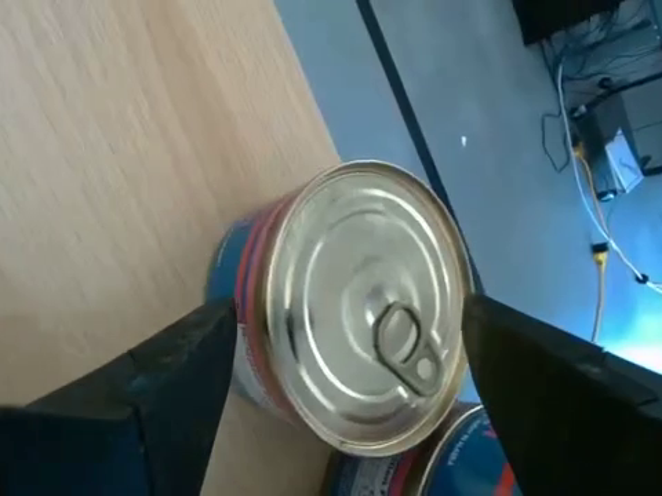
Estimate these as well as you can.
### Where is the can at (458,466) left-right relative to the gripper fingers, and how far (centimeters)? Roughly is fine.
Right 4 centimeters.

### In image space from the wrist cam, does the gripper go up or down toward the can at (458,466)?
Down.

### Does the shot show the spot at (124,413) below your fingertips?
Yes.

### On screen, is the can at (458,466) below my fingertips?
Yes.

